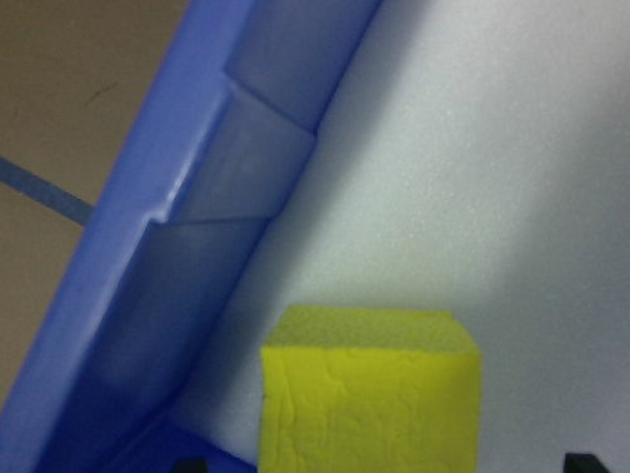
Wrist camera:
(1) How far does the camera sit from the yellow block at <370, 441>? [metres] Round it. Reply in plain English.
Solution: Around 0.15 metres.
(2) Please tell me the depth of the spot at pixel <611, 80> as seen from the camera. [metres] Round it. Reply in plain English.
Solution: Depth: 0.20 metres.
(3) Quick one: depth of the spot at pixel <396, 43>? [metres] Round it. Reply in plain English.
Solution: The spot at pixel <396, 43> sits about 0.20 metres away.
